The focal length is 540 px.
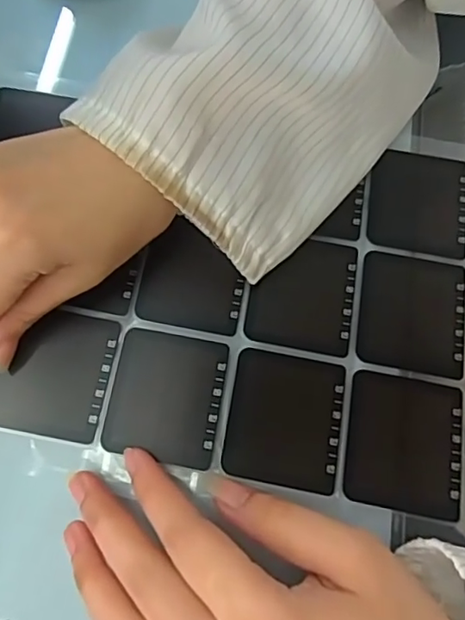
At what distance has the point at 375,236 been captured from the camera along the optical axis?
275 mm

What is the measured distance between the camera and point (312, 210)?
0.830 feet

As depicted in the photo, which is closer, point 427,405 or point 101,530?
point 101,530

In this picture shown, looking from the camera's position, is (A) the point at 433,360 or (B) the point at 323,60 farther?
(A) the point at 433,360

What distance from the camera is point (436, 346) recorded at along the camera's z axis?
0.862ft

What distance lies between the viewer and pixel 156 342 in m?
0.257

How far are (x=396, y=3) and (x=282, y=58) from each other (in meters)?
0.097

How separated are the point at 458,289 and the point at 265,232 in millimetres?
101

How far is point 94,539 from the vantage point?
222 millimetres

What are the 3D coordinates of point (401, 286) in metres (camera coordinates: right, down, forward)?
(0.082, -0.013, 0.269)

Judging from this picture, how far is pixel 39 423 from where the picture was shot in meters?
0.247

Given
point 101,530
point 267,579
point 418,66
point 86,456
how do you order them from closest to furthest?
point 267,579, point 101,530, point 86,456, point 418,66

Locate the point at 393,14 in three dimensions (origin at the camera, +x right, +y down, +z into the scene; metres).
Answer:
(0.086, -0.159, 0.277)

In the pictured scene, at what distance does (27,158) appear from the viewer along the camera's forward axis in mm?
207

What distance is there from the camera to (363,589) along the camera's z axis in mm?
200

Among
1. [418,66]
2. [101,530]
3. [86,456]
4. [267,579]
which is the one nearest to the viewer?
[267,579]

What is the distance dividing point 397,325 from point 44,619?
0.655 ft

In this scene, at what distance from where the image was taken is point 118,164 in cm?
21.2

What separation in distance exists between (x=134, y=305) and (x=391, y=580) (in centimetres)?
15.1

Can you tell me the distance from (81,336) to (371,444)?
14.1 centimetres

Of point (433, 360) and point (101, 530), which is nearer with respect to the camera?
point (101, 530)

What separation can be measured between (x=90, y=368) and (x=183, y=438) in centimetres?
5.3

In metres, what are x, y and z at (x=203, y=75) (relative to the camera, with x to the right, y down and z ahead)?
(-0.012, -0.095, 0.208)
